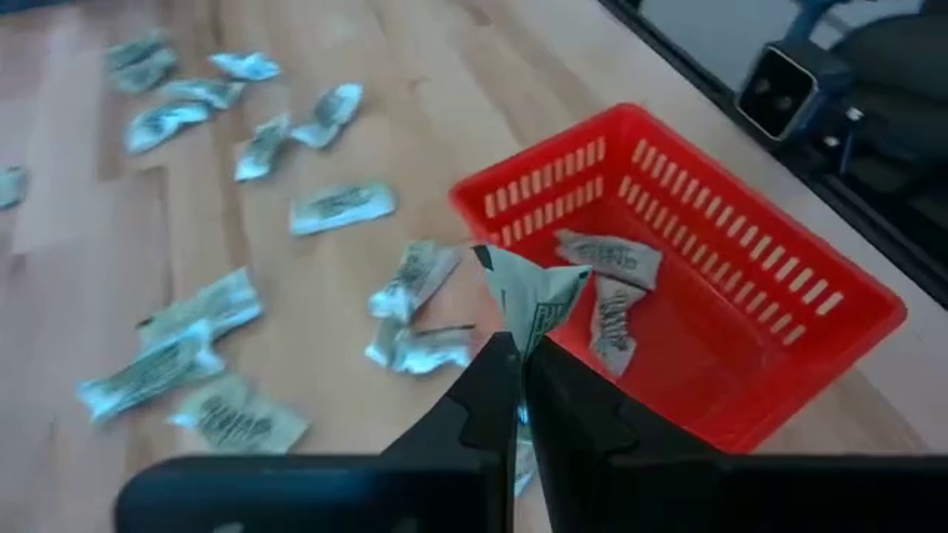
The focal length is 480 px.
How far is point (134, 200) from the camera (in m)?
0.299
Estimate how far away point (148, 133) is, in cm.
32.8
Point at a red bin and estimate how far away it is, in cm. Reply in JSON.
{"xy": [830, 319], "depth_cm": 19.7}
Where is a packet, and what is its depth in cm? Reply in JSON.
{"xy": [529, 296], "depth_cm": 10.3}
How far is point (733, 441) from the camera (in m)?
0.155
